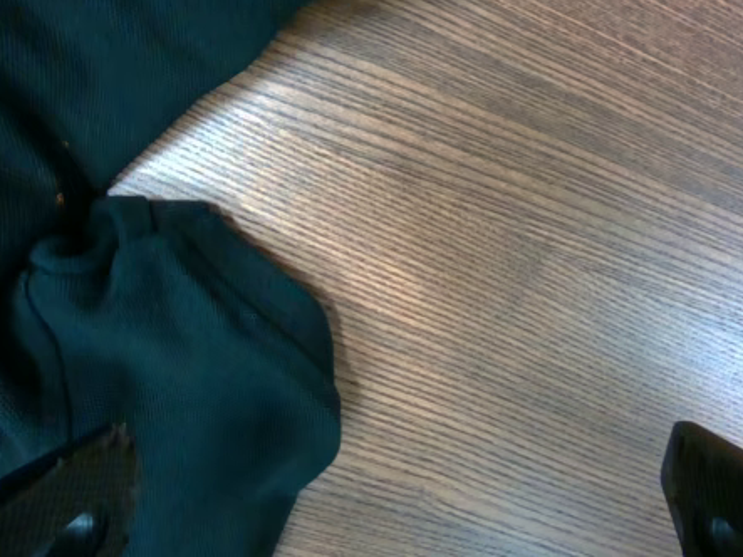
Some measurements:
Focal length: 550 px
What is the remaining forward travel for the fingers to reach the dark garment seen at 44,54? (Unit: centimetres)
7.2 cm.
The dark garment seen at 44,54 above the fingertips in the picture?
Yes.
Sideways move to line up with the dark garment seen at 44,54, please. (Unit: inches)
Left 3.5 in.
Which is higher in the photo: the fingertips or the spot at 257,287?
The spot at 257,287.
